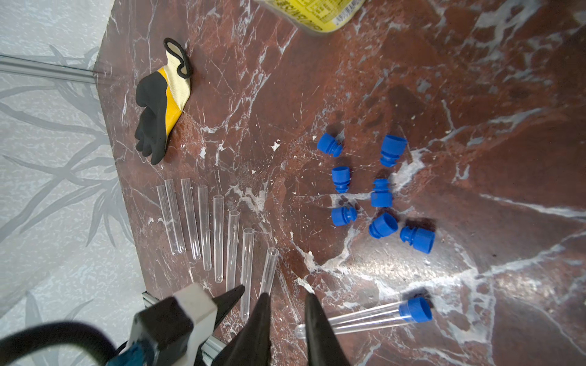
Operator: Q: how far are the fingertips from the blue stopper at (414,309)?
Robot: About 0.126 metres.
